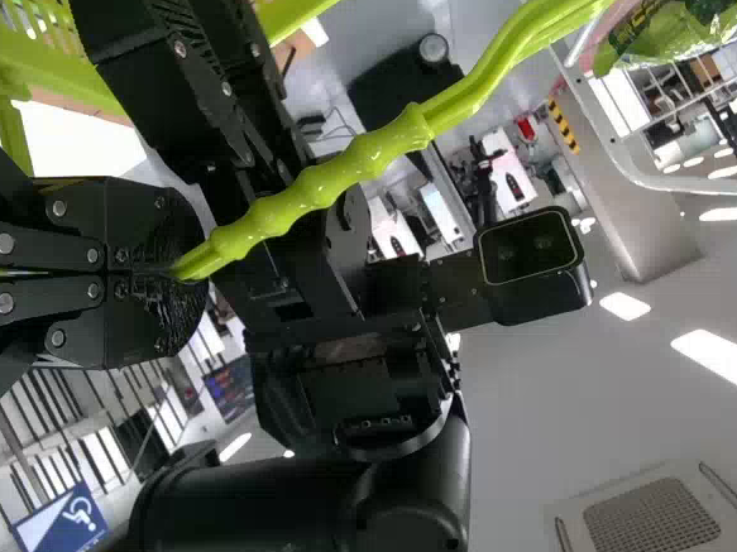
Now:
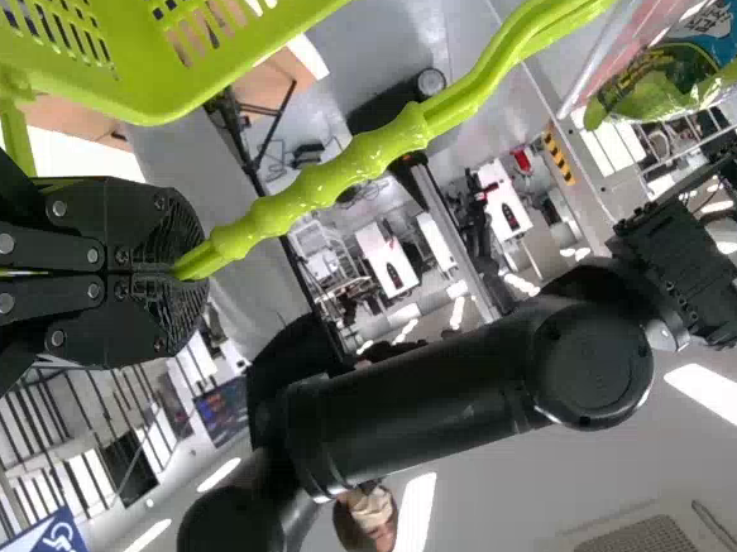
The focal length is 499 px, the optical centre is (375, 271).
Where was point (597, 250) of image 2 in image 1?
[603, 219]
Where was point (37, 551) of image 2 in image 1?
[58, 524]
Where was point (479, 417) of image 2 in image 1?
moved
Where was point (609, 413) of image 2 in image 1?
moved
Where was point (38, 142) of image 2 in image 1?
[36, 117]
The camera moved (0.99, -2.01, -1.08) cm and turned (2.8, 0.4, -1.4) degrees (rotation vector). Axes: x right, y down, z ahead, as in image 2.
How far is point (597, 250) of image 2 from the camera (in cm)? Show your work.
Match in image 1: (603, 219)
Lens distortion: small
With the camera's turn undone = (603, 219) rotated by (-2.8, -0.4, 1.4) degrees = (599, 249)
Shift in x = 599 - 597 = 2 px, too small to triangulate
Depth ≈ 628.8 cm
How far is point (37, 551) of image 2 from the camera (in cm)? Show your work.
Match in image 1: (58, 524)
Lens distortion: small
With the camera's turn undone = (58, 524) rotated by (-2.8, -0.4, 1.4) degrees = (38, 549)
Shift in y = 549 - 551 = -2 px, too small to triangulate
Depth ≈ 377.7 cm
